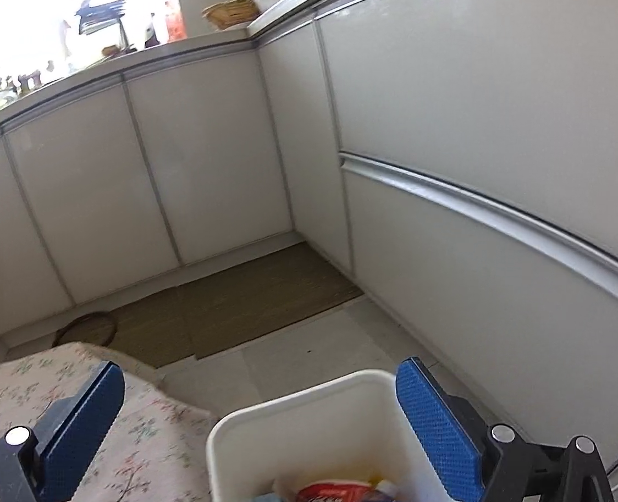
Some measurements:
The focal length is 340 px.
Tell me the distance from the viewpoint to the surface at x=391, y=38.
=> 43.1cm.
Please tell me the depth of the surface at x=255, y=241 as seen from the camera.
=> 113.7cm.
Give me the direct distance from the surface at x=391, y=38 to the surface at x=474, y=62.
=> 15.8cm.
Depth comparison between the surface at x=474, y=62 and the surface at x=94, y=501: which is farther?
=> The surface at x=474, y=62.
Tell me: the surface at x=121, y=59 or the surface at x=368, y=31, which is nearer the camera?
=> The surface at x=368, y=31.
What's the depth to the surface at x=412, y=74?
=> 43.1cm.
dist the surface at x=255, y=241 to the surface at x=94, y=501?
=> 95.5cm.
